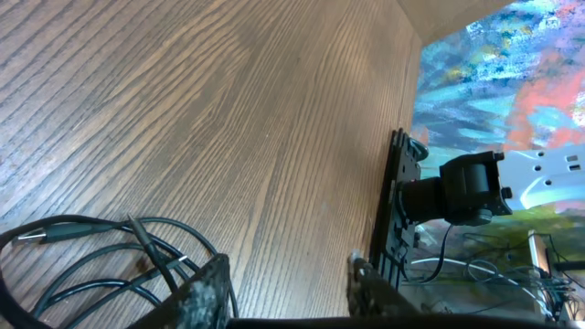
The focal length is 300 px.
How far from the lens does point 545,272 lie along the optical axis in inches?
49.81

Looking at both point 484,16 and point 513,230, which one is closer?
point 484,16

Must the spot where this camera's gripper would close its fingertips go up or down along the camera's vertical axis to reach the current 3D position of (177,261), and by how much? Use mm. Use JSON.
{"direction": "down", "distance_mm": 46}

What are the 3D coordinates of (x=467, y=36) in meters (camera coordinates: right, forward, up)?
(0.471, 0.796, 0.350)

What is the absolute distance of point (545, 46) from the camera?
0.757 m

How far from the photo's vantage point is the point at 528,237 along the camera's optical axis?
4.310 ft

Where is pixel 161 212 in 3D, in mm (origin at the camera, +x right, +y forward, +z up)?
(-111, 249, -40)

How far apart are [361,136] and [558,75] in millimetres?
707

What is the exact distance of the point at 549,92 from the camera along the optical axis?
83.8cm

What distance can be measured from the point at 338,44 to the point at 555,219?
1.325 metres

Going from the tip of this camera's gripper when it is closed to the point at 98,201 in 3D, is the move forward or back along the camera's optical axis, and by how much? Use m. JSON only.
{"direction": "forward", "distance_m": 0.124}

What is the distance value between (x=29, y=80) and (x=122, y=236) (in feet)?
0.421

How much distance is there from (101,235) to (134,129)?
89mm

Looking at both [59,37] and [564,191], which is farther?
[564,191]

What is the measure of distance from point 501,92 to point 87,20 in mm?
1030

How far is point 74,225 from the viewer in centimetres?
20.4

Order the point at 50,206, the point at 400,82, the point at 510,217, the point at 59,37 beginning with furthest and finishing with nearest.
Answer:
the point at 510,217
the point at 400,82
the point at 59,37
the point at 50,206

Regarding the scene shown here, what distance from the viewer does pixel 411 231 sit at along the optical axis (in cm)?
46.7

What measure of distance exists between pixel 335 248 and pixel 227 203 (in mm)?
166

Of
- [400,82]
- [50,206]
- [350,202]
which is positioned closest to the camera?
[50,206]

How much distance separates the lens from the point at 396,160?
0.513 meters

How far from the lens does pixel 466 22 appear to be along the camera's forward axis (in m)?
0.768

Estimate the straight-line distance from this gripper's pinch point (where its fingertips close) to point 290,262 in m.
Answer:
0.245

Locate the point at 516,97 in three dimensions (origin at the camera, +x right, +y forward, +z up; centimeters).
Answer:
(67.1, 88.3, 20.4)

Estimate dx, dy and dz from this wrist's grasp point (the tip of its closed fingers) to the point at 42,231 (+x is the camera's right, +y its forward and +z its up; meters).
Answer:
(-0.164, 0.098, -0.010)

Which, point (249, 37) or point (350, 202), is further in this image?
point (350, 202)

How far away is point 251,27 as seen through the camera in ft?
1.227
